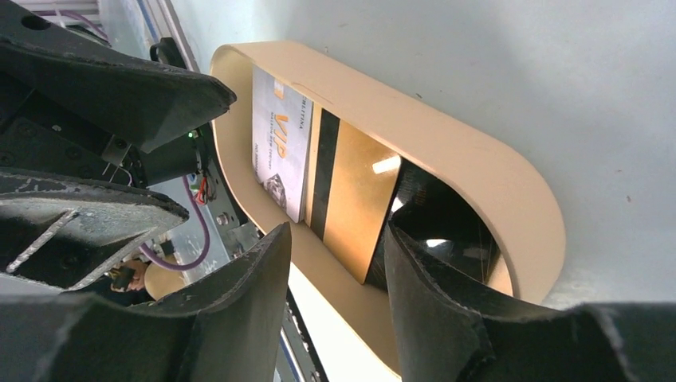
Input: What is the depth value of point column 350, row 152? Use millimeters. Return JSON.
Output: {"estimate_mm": 148}
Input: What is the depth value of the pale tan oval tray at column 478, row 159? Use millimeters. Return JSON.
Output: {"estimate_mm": 104}
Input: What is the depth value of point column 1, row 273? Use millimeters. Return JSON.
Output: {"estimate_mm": 126}
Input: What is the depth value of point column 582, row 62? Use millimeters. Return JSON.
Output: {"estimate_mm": 97}
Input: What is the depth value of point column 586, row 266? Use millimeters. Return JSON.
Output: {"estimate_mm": 114}
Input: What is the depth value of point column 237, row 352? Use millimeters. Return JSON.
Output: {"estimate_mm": 71}
